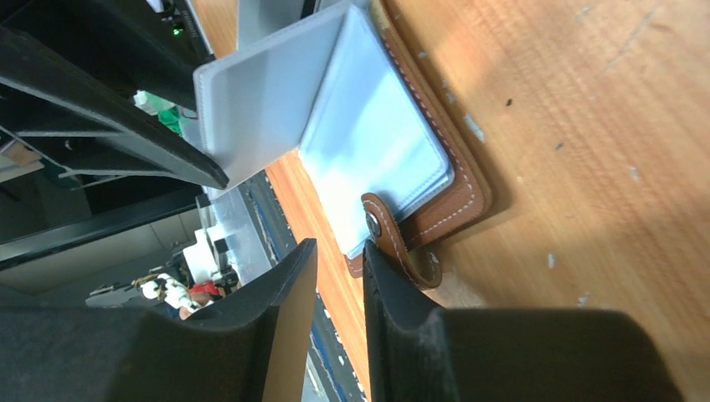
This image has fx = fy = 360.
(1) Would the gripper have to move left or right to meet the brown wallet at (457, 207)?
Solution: Right
